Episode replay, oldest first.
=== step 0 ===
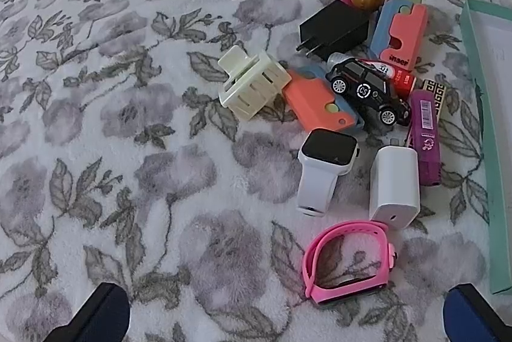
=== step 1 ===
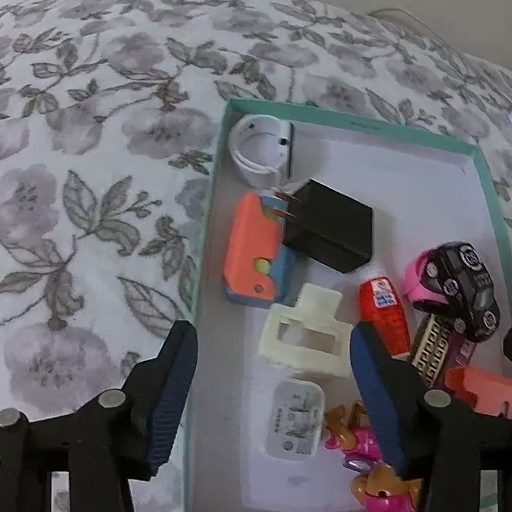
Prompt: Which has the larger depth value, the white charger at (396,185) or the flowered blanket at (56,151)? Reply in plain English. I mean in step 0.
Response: That would be the flowered blanket.

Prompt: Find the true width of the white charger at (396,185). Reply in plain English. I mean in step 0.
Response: The white charger at (396,185): about 3.2 cm.

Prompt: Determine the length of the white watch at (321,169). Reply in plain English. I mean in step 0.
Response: That's around 5.7 cm.

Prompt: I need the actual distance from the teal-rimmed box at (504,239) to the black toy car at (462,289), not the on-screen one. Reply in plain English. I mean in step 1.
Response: Estimated: 8.4 cm.

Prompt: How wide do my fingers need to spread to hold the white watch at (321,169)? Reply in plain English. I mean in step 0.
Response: roughly 2.7 cm

